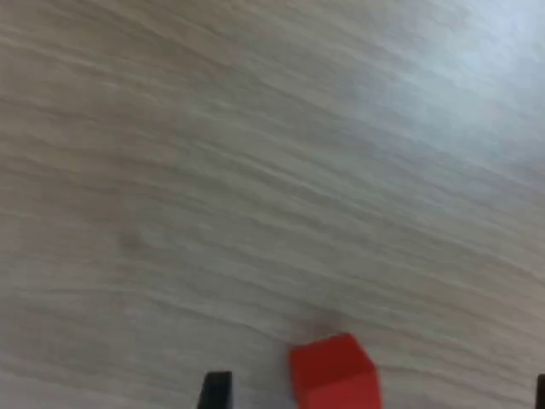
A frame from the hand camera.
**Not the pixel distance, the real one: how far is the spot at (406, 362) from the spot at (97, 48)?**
0.16 m

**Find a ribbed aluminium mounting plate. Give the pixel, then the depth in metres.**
Not found

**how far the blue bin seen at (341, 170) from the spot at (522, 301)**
Can't see any blue bin

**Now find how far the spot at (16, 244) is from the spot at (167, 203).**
0.05 m

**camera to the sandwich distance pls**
Not in the image

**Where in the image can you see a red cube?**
(334, 371)

